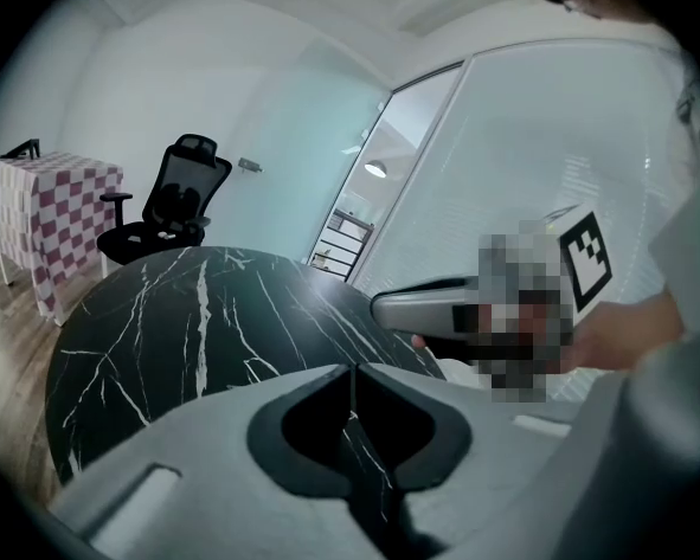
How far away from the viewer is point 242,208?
4.533 feet

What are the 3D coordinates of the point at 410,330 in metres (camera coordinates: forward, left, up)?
(0.129, -0.046, -0.039)

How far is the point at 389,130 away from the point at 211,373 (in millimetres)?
2493

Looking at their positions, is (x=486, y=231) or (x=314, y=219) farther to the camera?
(x=314, y=219)

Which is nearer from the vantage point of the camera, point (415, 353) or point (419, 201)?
point (415, 353)

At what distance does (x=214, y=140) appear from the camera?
102.1 centimetres

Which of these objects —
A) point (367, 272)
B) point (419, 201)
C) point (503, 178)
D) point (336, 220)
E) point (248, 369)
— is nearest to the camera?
point (248, 369)

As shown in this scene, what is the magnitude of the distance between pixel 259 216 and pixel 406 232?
1323mm

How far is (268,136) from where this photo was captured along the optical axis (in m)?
1.182

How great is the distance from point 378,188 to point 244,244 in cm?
169.4

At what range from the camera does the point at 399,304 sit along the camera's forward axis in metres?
0.130

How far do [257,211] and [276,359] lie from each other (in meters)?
1.565

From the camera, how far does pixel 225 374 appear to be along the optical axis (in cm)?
20.0

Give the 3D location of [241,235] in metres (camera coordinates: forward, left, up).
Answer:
(1.478, 1.005, 0.413)

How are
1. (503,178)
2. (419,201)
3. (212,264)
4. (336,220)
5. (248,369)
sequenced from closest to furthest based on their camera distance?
(248,369) < (212,264) < (503,178) < (419,201) < (336,220)

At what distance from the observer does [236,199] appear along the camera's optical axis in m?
1.323

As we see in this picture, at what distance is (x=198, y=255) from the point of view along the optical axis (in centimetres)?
39.7

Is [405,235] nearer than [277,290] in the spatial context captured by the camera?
No

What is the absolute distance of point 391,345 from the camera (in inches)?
17.97

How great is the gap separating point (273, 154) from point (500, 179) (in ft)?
5.272

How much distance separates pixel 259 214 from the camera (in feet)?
4.817

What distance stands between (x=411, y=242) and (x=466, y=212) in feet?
0.864

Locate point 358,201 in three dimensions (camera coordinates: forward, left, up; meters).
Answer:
(2.109, -0.102, 0.974)
